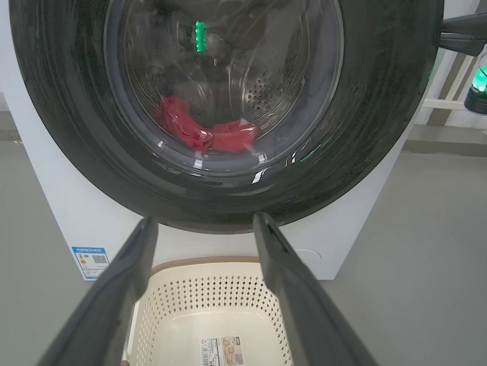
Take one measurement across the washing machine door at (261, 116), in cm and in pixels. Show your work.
Real size ≈ 46.2 cm
Edge pixels: (40, 116), (411, 116)
Size in pixels = 411 − 40 = 371 px
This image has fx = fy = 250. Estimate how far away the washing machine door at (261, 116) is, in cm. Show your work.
Distance = focal length × real size ÷ size in pixels = 250 × 46.2 ÷ 371 = 31.1 cm
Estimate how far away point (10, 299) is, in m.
0.514
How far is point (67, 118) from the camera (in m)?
0.315
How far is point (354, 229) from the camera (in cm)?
47.9
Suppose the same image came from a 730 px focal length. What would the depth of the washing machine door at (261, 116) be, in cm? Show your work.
Distance = focal length × real size ÷ size in pixels = 730 × 46.2 ÷ 371 = 90.9 cm
